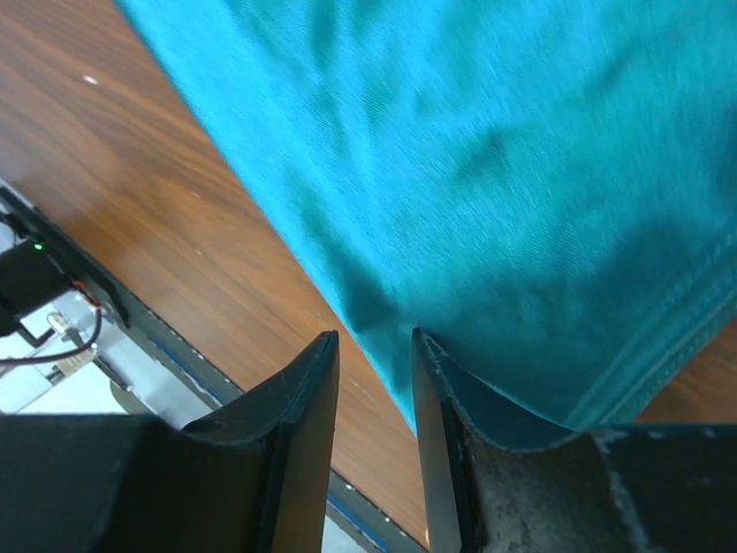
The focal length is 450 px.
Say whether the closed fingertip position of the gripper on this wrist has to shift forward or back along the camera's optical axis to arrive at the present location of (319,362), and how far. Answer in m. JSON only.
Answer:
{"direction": "back", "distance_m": 0.038}

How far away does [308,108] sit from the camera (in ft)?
0.391

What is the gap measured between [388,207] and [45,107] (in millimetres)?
241

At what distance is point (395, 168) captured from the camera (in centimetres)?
11.2

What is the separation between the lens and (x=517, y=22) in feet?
0.248

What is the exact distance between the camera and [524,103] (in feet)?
0.271

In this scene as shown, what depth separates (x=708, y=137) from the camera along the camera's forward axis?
6.9 cm

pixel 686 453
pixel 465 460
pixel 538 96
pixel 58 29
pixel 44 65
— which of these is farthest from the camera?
pixel 44 65

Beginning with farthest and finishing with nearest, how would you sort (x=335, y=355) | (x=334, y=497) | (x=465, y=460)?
(x=334, y=497) → (x=335, y=355) → (x=465, y=460)

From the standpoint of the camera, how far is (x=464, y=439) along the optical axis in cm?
6.7

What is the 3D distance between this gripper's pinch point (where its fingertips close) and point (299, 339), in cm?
7.8

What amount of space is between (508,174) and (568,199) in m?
0.013

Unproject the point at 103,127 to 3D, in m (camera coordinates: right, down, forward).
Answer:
(-0.132, -0.075, 0.216)

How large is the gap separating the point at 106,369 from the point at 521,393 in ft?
2.966

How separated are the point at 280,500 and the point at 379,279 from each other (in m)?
0.086

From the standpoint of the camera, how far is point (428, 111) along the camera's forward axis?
0.097 m

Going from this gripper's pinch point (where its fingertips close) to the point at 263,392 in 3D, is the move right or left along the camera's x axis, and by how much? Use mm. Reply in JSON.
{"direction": "left", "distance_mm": 22}

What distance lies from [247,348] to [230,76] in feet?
0.608

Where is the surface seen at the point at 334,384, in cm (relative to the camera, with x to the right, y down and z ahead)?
(-1.2, 2.8, 12.8)

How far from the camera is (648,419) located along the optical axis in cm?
10.9

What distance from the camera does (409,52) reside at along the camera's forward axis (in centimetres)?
9.1

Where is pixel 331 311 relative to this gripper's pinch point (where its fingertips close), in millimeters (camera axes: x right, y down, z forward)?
(-17, -7, 32)

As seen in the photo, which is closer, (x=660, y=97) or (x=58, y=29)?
(x=660, y=97)

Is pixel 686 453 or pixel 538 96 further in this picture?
pixel 538 96

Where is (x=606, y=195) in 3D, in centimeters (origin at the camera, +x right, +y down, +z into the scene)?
(4.3, -1.6, 8.4)

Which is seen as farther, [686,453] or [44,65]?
[44,65]
